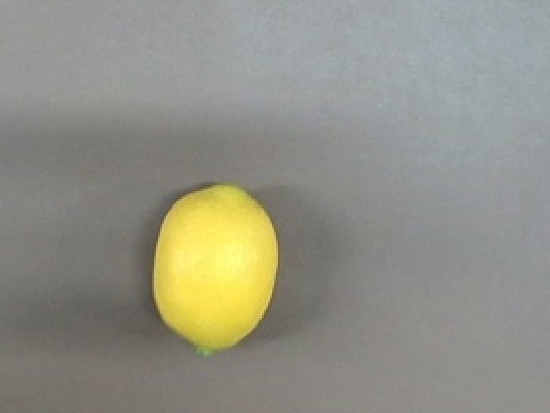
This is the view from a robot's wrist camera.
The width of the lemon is 61 mm.
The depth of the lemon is 376 mm.
